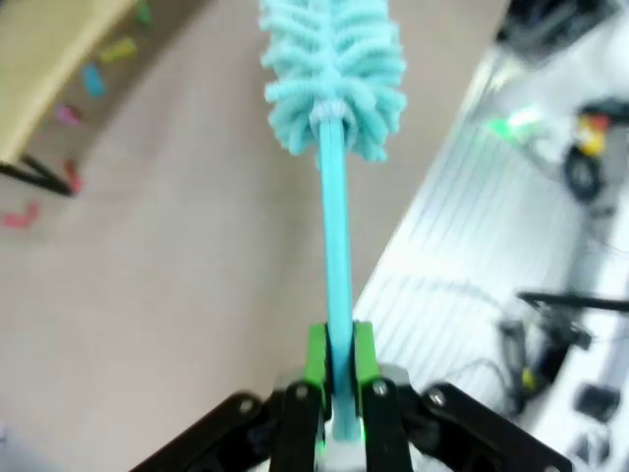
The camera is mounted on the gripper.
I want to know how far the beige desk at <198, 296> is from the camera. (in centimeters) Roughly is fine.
~42 cm.
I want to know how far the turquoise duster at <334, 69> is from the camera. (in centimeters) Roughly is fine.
~13 cm.
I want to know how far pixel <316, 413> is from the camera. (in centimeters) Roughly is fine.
~9 cm.
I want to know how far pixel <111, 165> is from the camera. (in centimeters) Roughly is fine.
~40 cm.
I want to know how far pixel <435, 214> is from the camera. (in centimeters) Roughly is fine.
~65 cm.
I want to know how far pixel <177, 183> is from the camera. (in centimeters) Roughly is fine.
~42 cm.
